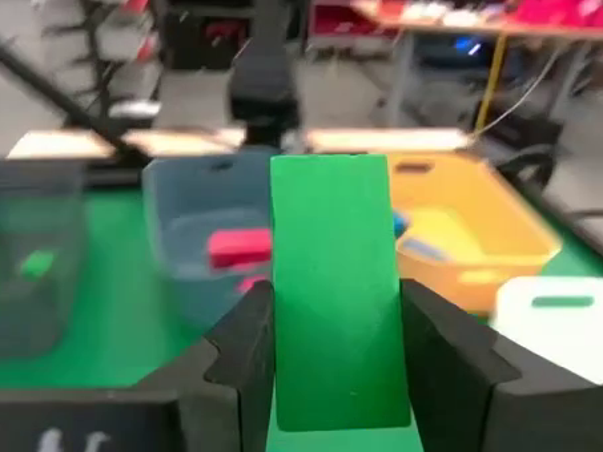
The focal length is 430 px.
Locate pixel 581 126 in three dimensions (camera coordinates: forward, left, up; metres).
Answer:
(3.124, -1.999, 0.710)

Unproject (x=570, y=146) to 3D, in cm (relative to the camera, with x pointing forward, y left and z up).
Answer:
(282.2, -173.7, 51.2)

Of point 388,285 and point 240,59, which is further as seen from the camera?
point 240,59

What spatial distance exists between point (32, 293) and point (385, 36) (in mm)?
4209

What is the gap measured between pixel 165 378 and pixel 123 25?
2.720m

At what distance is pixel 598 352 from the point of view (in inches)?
13.91

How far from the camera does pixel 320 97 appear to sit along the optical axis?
3.190m

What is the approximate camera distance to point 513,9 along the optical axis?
226.1cm

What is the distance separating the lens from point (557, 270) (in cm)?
48.0

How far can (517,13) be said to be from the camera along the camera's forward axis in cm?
227.0

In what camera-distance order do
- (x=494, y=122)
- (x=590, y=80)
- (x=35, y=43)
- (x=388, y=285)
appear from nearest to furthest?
(x=388, y=285) → (x=494, y=122) → (x=35, y=43) → (x=590, y=80)

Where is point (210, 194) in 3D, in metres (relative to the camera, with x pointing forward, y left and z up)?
(0.485, 0.103, 0.035)

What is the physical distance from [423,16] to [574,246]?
6.644ft

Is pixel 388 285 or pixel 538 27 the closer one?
pixel 388 285

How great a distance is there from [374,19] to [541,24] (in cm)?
88.6

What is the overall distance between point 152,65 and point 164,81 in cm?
40.9

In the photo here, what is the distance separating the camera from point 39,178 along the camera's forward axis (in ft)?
1.404

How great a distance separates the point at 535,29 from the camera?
7.182 ft

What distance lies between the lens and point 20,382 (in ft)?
1.020

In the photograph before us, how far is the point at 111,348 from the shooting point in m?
0.343

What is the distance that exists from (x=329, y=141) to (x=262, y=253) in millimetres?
327

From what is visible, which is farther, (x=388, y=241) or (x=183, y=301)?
(x=183, y=301)

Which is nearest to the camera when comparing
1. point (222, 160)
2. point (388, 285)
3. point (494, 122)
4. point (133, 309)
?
point (388, 285)
